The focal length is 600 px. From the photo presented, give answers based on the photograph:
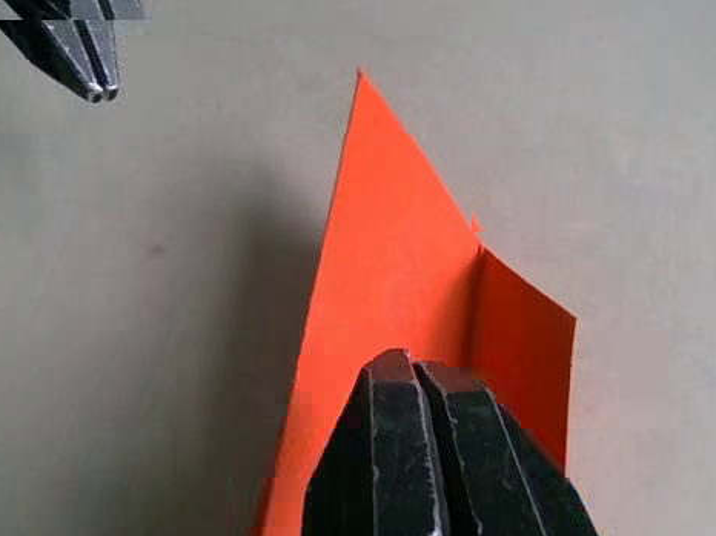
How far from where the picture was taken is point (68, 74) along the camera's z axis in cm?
14.3

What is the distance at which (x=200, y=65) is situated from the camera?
0.23m

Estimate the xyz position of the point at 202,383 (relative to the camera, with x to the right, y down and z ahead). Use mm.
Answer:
(-43, 32, 165)

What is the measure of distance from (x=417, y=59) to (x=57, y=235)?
139mm

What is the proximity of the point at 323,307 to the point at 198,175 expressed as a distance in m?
0.09

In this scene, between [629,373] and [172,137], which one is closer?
[629,373]

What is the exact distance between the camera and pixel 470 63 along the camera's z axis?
0.23 meters

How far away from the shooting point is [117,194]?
0.641 feet

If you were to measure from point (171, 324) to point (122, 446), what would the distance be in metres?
0.04

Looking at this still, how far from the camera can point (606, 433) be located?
15.5cm

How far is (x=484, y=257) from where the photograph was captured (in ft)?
0.60

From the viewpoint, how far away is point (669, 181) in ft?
0.66

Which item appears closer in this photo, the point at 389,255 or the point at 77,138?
the point at 389,255

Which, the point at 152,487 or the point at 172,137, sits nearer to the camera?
the point at 152,487

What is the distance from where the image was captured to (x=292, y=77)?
22.3 centimetres

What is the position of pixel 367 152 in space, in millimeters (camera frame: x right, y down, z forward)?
(3, -29, 153)

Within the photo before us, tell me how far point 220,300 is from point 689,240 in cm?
14.7

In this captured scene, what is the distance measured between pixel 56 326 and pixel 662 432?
0.559 ft

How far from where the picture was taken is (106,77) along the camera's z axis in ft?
0.47

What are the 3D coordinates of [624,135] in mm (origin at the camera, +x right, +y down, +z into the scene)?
(93, -46, 209)

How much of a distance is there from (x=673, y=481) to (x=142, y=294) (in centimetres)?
15.4
